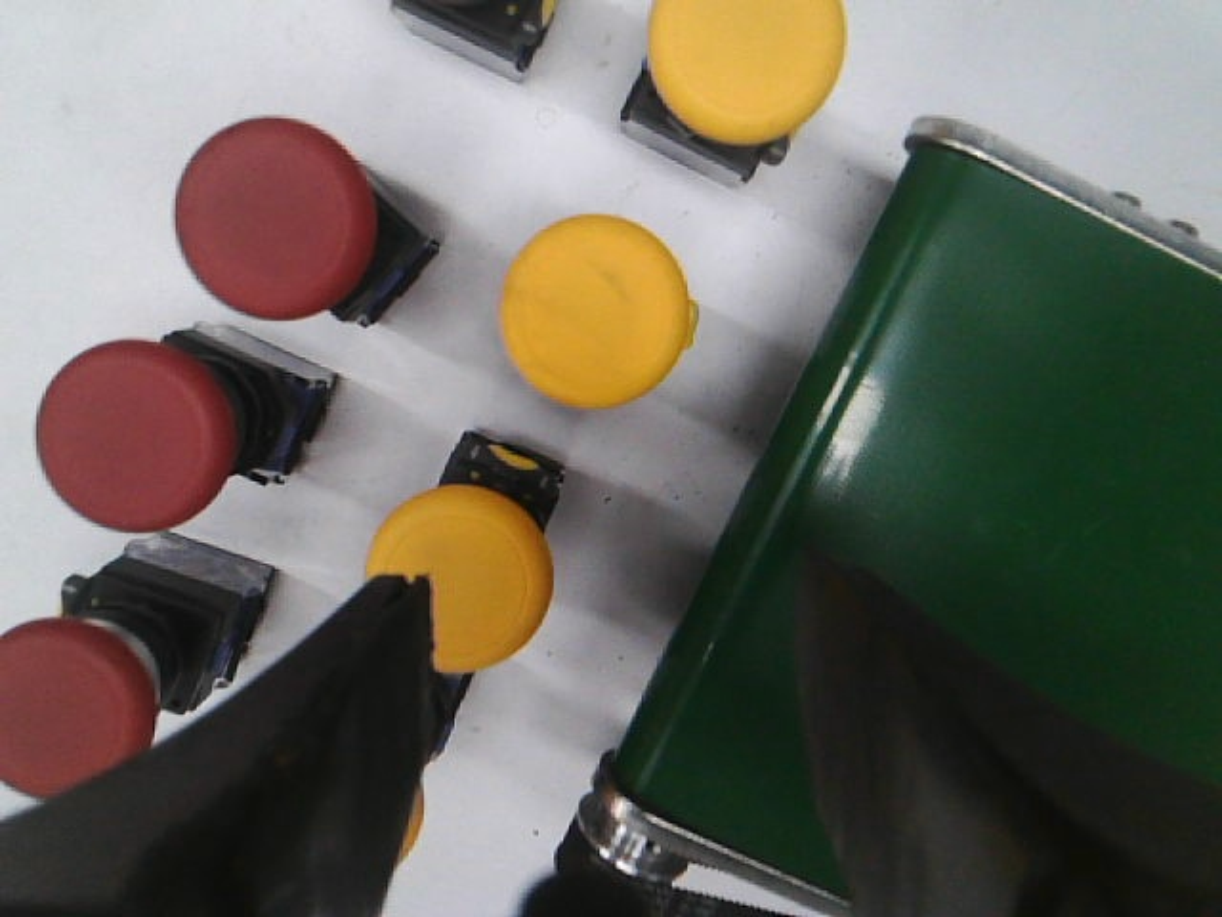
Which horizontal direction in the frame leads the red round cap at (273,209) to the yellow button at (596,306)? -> right
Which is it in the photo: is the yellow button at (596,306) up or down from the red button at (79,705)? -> up
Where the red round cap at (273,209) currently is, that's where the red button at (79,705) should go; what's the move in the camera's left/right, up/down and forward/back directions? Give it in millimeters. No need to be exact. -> 42 right, 98 up, 9 back
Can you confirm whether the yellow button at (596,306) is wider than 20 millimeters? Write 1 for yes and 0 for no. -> 1
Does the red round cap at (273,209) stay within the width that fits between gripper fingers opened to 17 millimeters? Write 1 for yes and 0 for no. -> 0
